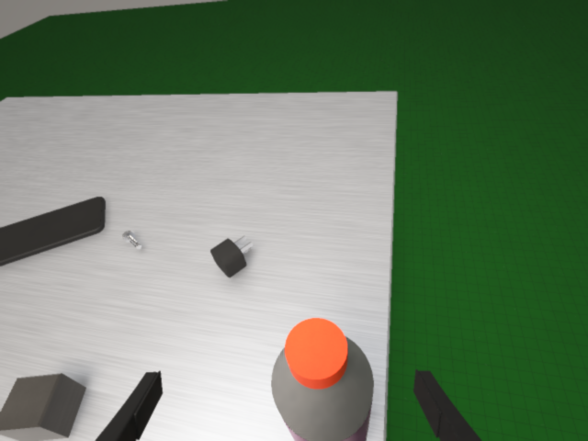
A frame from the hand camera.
Looking at this photo, is the charger near (231, 255) or the phone near (51, 230) farther from where the picture was taken?
[A] the charger
[B] the phone
Answer: B
what is distance between the charger near (231, 255) and the phone near (51, 230)
[A] 11 inches
[B] 2 inches
[C] 1 inch
[D] 5 inches
Answer: A
how far away is the spot at pixel (191, 258) from the camera in this shot
[A] 31 inches
[B] 16 inches
[C] 8 inches
Answer: B
What's the as-the-crow-flies distance from the block near (41, 408) to the bolt near (130, 238)?
[A] 8 inches
[B] 4 inches
[C] 17 inches
[D] 35 inches
Answer: A
Of the two, the bottle near (322, 385) and the block near (41, 408), which one is farther back?
[A] the bottle
[B] the block
Answer: B
